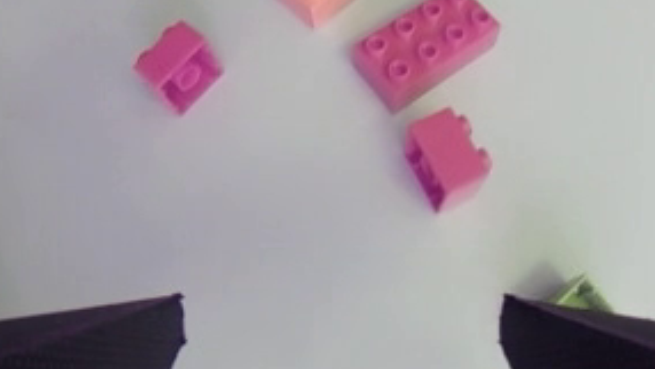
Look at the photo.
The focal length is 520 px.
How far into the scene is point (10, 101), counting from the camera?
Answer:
Roughly 25.8 cm.
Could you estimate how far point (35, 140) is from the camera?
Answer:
Roughly 24.8 cm.
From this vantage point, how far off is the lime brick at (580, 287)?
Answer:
Roughly 18.5 cm.
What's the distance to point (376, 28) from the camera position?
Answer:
Roughly 24.7 cm.
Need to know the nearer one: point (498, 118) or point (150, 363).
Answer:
Point (150, 363).
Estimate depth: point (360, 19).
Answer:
Roughly 25.0 cm.
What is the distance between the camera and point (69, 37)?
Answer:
Roughly 26.5 cm.
